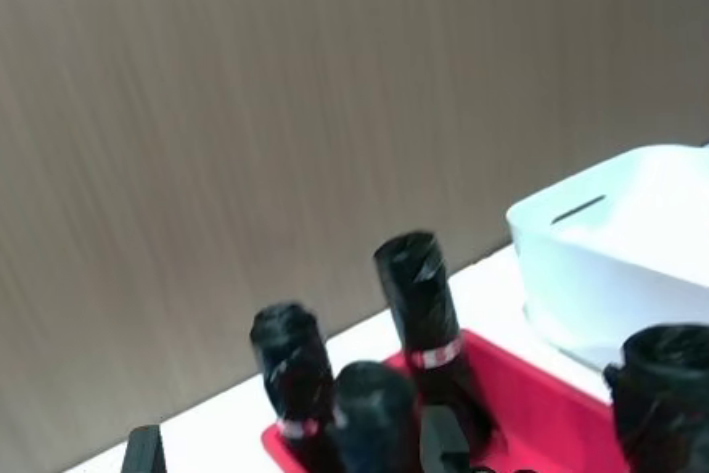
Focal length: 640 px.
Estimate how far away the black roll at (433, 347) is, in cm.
40.4
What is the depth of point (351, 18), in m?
0.552
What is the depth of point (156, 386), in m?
0.554
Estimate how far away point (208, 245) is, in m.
0.544
